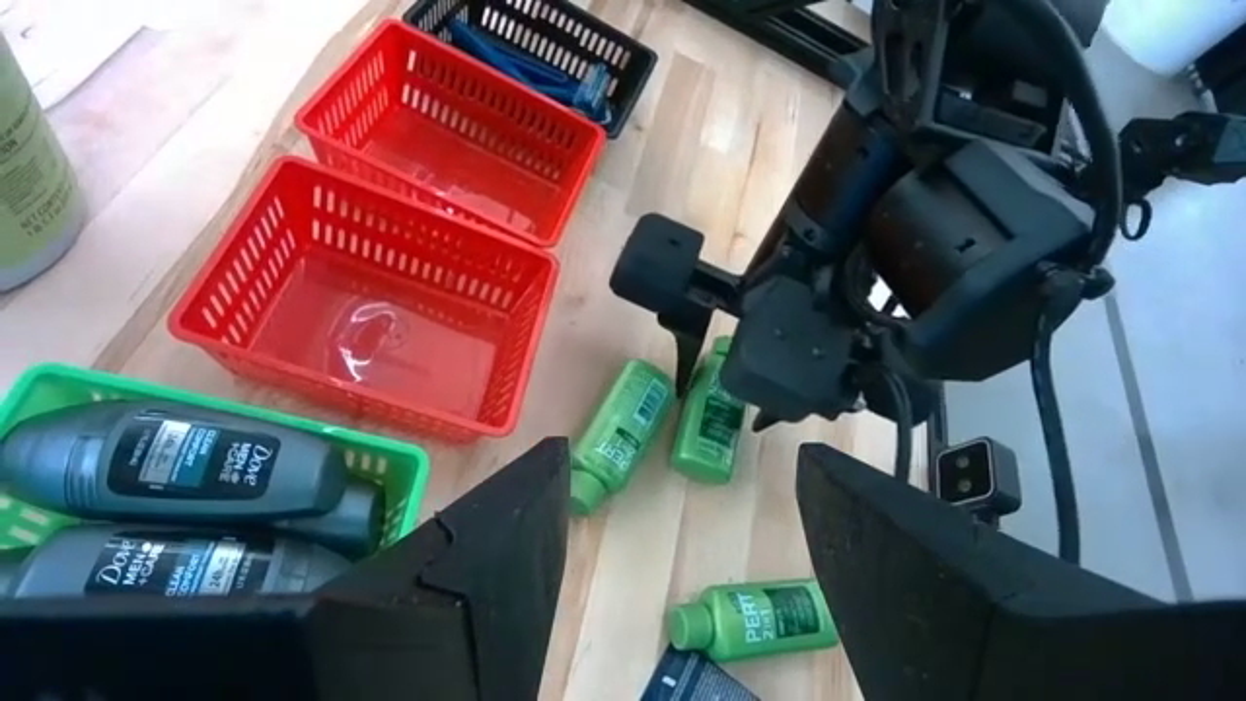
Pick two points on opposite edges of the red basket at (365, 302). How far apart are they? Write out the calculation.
True size: about 15.1 cm
Edges: (216, 247), (533, 361)
Apparent size = sqrt((533 - 216)^2 + (361 - 247)^2) = 337 px
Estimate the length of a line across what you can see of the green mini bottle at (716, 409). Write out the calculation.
True size: about 3.7 cm
Edges: (684, 403), (743, 415)
Apparent size = sqrt((743 - 684)^2 + (415 - 403)^2) = 60 px
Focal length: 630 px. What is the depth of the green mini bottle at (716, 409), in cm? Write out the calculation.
Depth = focal length * true size / apparent size = 630 * 3.7 / 60 = 38.9 cm
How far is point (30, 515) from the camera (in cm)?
24.1
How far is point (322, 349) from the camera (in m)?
0.335
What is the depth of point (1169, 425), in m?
2.140
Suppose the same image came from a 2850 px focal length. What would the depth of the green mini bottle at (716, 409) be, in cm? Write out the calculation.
Depth = focal length * true size / apparent size = 2850 * 3.7 / 60 = 175.8 cm
